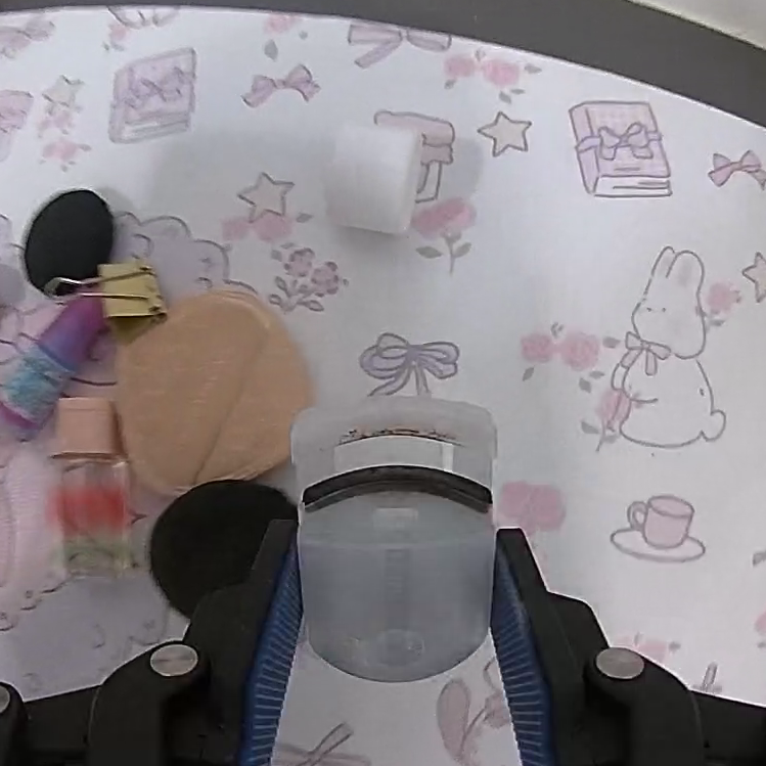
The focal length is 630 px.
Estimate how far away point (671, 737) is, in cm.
5.9
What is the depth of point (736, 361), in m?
0.20
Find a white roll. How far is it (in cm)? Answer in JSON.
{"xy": [374, 177], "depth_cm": 19.4}
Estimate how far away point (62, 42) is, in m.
0.23
